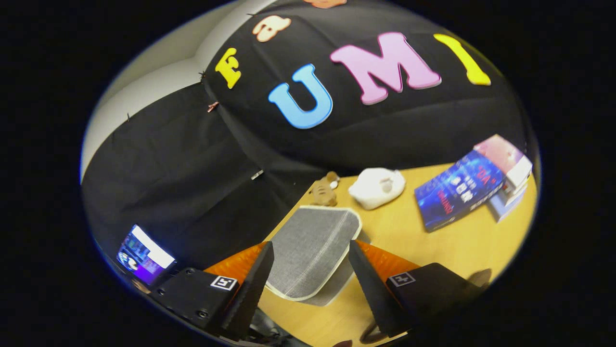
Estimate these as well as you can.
Q1. For the log: distance between the spot at (263, 76) and the table at pixel (432, 240)?
(a) 1.047m (b) 4.677m (c) 9.885m (d) 2.213m
A1. a

Q2. How far off is the spot at (445, 172) from the spot at (268, 218)?
(a) 0.285m (b) 0.555m (c) 2.100m (d) 1.079m
A2. d

Q3. For this image, determine the depth of the spot at (219, 243).
(a) 0.822m (b) 1.195m (c) 0.565m
A3. a

Q4. Report the depth difference of the spot at (263, 76) with respect to the table at pixel (432, 240).
(a) 0.351m (b) 0.160m
A4. a

Q5. Could you estimate how far the spot at (246, 206) is from the camera?
(a) 0.462m (b) 1.003m
A5. b

Q6. In this picture, how far from the camera is the spot at (380, 273)?
(a) 0.039m (b) 0.019m (c) 0.164m (d) 0.080m
A6. d

Q7. how far away is the spot at (219, 243) from the spot at (246, 206)
(a) 0.353m (b) 0.164m
A7. a

Q8. What depth does the camera see the spot at (278, 166) at?
(a) 0.522m (b) 1.092m
A8. b

